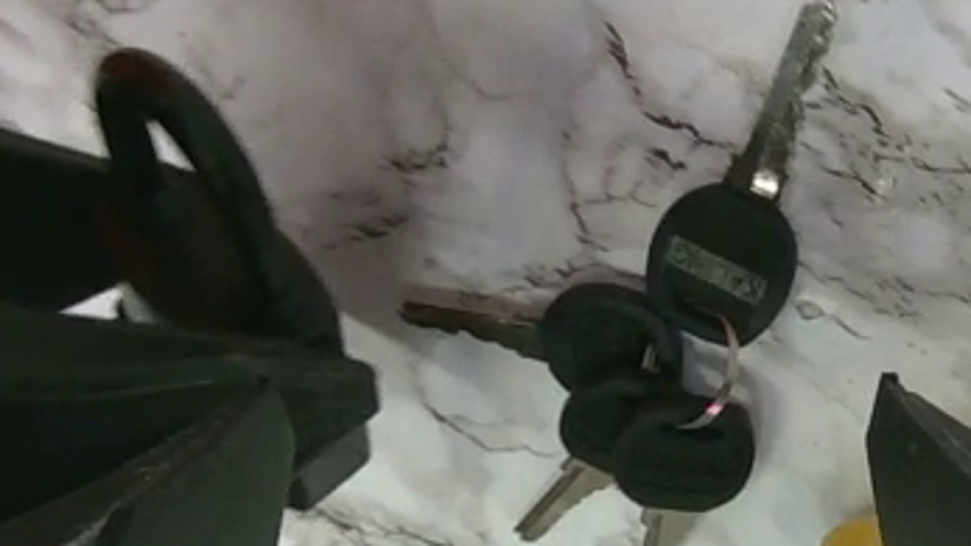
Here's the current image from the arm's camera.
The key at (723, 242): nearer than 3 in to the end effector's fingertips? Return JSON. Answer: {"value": true}
